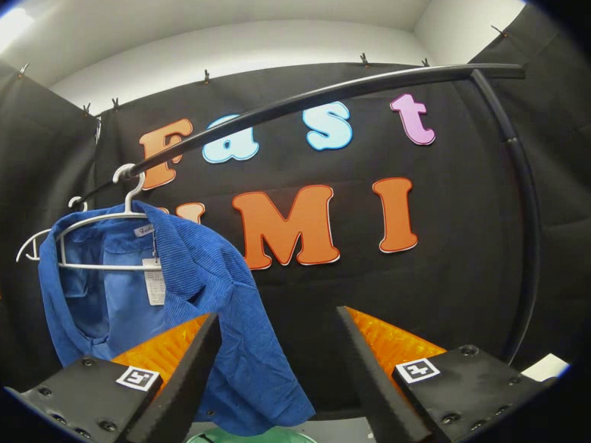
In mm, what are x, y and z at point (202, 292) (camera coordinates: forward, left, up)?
(338, 138, -125)

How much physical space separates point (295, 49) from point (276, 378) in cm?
229.1

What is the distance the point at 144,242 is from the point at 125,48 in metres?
2.745

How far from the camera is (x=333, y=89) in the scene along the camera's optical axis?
0.653 feet

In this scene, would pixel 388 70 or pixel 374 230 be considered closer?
pixel 374 230

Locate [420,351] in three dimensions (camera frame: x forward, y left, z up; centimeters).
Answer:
(8.9, -6.1, -7.1)

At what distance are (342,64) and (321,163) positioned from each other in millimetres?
718

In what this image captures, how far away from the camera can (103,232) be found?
0.331 metres

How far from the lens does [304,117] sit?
93.7 centimetres

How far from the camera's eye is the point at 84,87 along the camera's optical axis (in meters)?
1.382

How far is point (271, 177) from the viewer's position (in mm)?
895

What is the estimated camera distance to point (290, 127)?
0.930m

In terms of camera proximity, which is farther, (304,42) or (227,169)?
(304,42)

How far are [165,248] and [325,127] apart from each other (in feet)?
2.754

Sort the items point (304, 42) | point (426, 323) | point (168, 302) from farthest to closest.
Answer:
point (304, 42) > point (426, 323) > point (168, 302)

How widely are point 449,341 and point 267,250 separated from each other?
3.190 ft

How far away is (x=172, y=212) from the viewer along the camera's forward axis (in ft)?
2.847

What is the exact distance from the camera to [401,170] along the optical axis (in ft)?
2.962

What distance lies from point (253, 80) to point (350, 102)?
485mm

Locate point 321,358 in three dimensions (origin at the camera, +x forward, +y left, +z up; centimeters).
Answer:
(85.6, -12.1, -64.0)

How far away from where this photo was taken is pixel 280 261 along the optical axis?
0.858 meters

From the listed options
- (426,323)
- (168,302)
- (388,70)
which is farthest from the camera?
(388,70)

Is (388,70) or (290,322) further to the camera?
(388,70)
